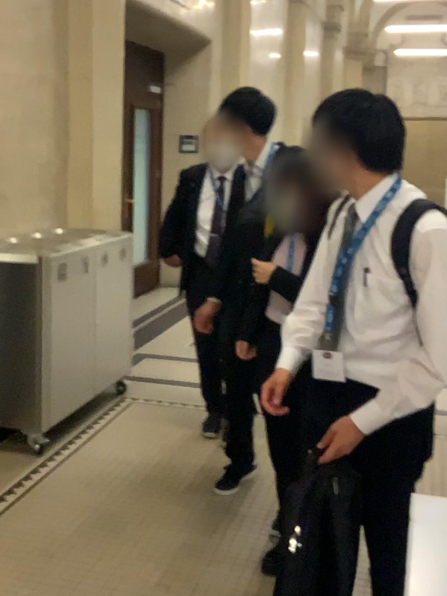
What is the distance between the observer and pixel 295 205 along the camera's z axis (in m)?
2.74

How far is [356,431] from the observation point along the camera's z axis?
6.74ft

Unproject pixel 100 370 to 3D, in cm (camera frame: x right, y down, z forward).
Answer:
(-74, 43, 496)

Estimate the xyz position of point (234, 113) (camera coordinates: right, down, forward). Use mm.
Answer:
(46, -757, 3336)

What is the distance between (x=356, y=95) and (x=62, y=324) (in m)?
2.58

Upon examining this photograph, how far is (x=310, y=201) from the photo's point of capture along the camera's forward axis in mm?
2596

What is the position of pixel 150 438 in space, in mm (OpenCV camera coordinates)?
(-385, 734, 4393)

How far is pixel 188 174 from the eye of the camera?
14.3ft

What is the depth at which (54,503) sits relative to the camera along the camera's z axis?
360cm

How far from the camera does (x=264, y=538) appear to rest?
3312mm

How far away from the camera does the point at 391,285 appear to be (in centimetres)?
210

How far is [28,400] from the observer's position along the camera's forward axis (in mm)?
4104

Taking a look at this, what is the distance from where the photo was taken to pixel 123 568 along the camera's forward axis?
3.09 meters
